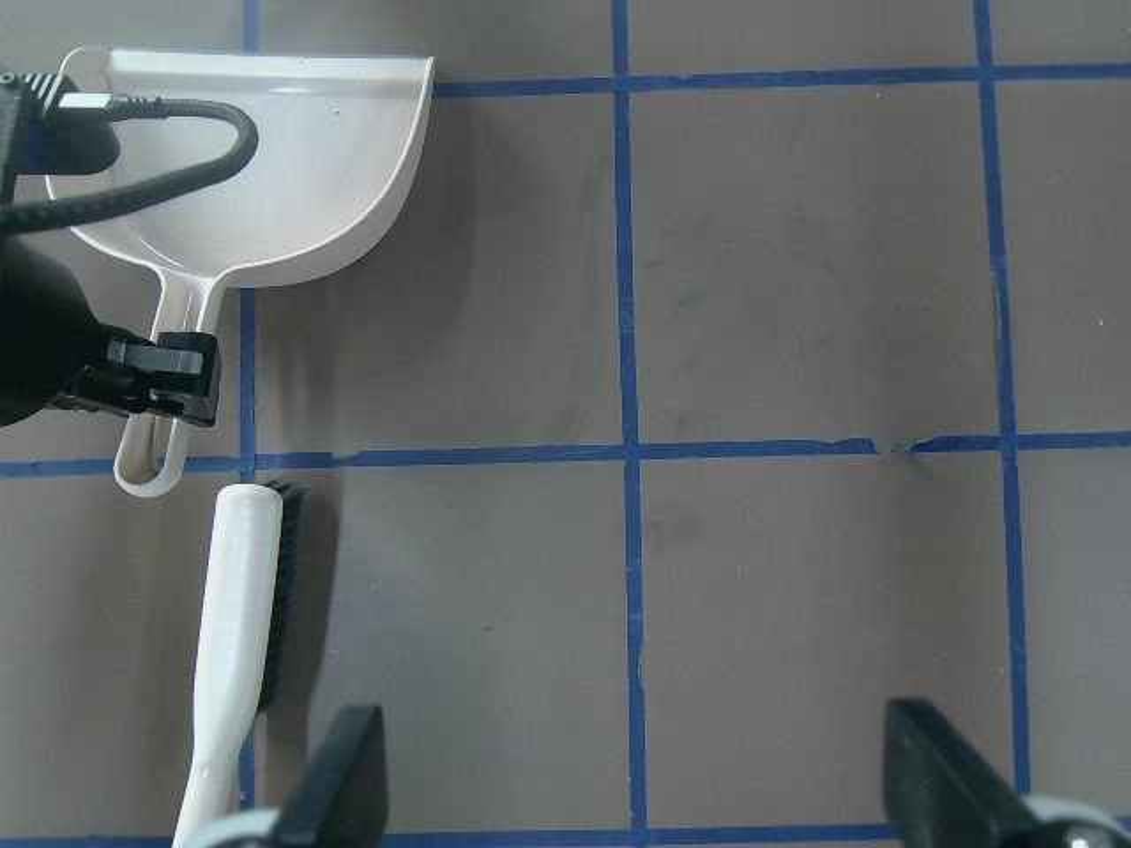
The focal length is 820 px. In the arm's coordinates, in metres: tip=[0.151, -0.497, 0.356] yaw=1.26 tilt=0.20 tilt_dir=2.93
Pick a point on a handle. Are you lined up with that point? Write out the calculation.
Handle: at (189, 299)
Going straight down, the gripper lands at: (603, 579)
Offset right in the image ≈ -0.238 m
Offset up in the image ≈ 0.167 m
Image right, in the arm's axes = (cos(yaw), sin(yaw)) = (cos(1.26), sin(1.26)) = (0.306, 0.952)
Image up, in the arm's axes = (-sin(yaw), cos(yaw)) = (-0.952, 0.306)
Move = offset right · image right + offset up · image up = -0.238 · (0.306, 0.952) + 0.167 · (-0.952, 0.306) = (-0.232, -0.175) m
New position = tip + move = (0.151, -0.497) + (-0.232, -0.175) = (-0.081, -0.672) m
Length of the move = √((-0.232)² + (-0.175)²) = 0.291 m
Lined up (within 0.02 m)? 0.291 ≥ 0.02, so no
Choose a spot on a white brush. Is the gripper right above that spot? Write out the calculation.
White brush: at (250, 511)
Going straight down, the gripper lands at: (603, 579)
Offset right in the image ≈ -0.202 m
Offset up in the image ≈ 0.046 m
Image right, in the arm's axes = (cos(yaw), sin(yaw)) = (cos(1.26), sin(1.26)) = (0.306, 0.952)
Image up, in the arm's axes = (-sin(yaw), cos(yaw)) = (-0.952, 0.306)
Move = offset right · image right + offset up · image up = -0.202 · (0.306, 0.952) + 0.046 · (-0.952, 0.306) = (-0.106, -0.178) m
New position = tip + move = (0.151, -0.497) + (-0.106, -0.178) = (0.045, -0.675) m
Length of the move = √((-0.106)² + (-0.178)²) = 0.207 m
Lined up (within 0.02 m)? 0.207 ≥ 0.02, so no
